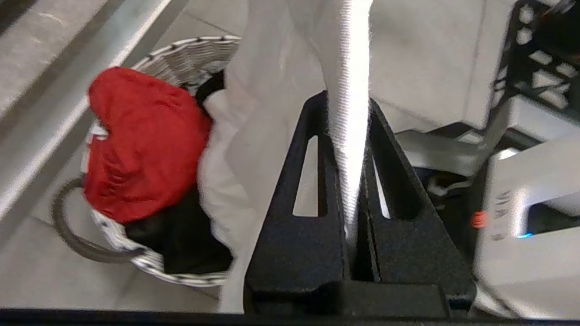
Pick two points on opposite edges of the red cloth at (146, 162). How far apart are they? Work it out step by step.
Physical size ≈ 19.1 cm
Edges: (144, 217), (151, 76)
Size in pixels = √((151 − 144)² + (217 − 76)²) = 141 px
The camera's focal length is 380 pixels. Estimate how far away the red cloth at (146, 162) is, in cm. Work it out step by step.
Distance = focal length × physical size ÷ size in pixels = 380 × 19.1 ÷ 141 = 51.5 cm
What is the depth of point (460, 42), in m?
1.195
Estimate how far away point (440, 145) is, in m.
0.730
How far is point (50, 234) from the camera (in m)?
0.747
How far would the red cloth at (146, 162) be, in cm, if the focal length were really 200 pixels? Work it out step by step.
Distance = focal length × physical size ÷ size in pixels = 200 × 19.1 ÷ 141 = 27.1 cm
